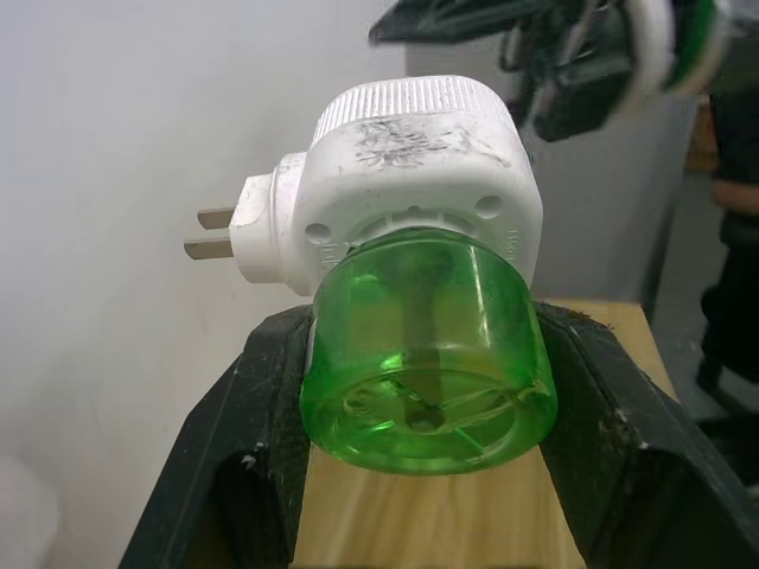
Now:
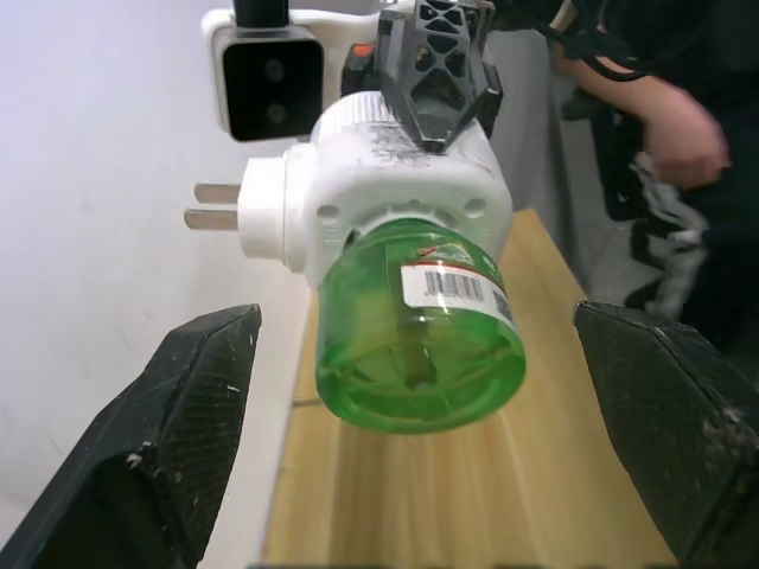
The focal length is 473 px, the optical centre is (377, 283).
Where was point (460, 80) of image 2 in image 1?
moved
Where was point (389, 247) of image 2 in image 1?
moved
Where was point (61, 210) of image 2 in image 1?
[175, 140]
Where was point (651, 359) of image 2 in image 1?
on the gripper
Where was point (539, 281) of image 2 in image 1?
hidden
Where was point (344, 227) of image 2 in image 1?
moved
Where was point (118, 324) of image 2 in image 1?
[186, 278]
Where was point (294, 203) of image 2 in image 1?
moved
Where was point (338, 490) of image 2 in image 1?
[339, 534]
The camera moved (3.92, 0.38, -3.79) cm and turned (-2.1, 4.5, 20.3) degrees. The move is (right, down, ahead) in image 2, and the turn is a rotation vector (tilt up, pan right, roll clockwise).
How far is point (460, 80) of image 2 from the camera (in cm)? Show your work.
In image 1: it moved, so can't triangulate
Depth by eye ≈ 12.7 cm
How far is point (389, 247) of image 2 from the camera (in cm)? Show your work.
In image 1: it moved, so can't triangulate
Depth by eye ≈ 9.8 cm
